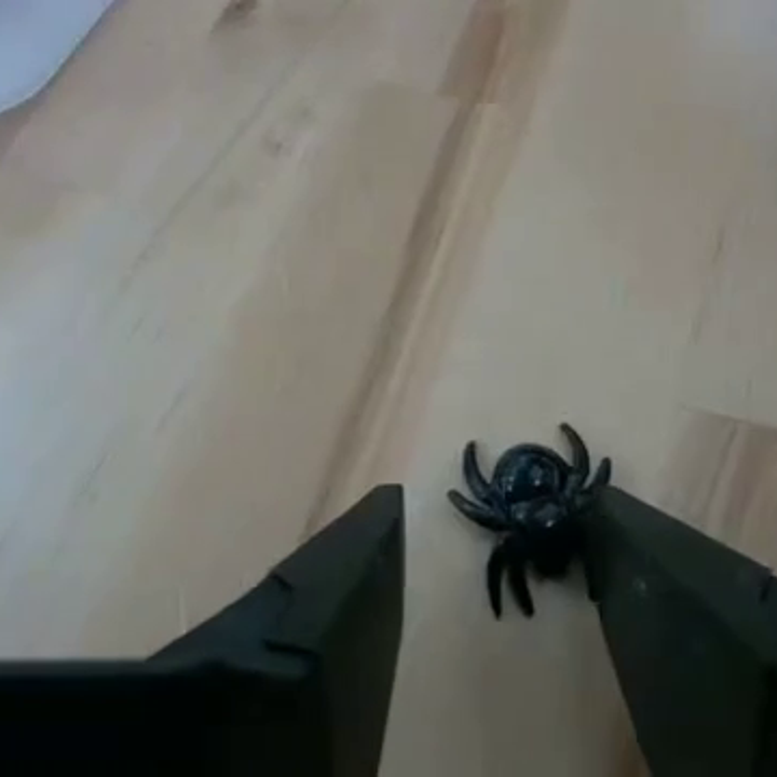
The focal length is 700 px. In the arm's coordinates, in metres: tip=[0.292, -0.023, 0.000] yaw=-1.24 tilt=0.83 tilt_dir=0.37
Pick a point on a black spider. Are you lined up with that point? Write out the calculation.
Black spider: at (527, 501)
Spot straight below the gripper: (499, 530)
Error right in the picture ≈ 0.005 m
Error up in the picture ≈ 0.005 m
Picture right, in the arm's axes = (cos(yaw), sin(yaw)) = (cos(-1.24), sin(-1.24)) = (0.325, -0.946)
Picture up, in the arm's axes = (-sin(yaw), cos(yaw)) = (0.946, 0.325)
Move = error right × picture right + error up × picture up = 0.005 × (0.325, -0.946) + 0.005 × (0.946, 0.325) = (0.006, -0.003) m
Target = tip + move = (0.292, -0.023) + (0.006, -0.003) = (0.298, -0.026) m
Length of the move = √(0.006² + (-0.003)²) = 0.007 m
Lined up (within 0.02 m)? 0.007 < 0.02, so yes
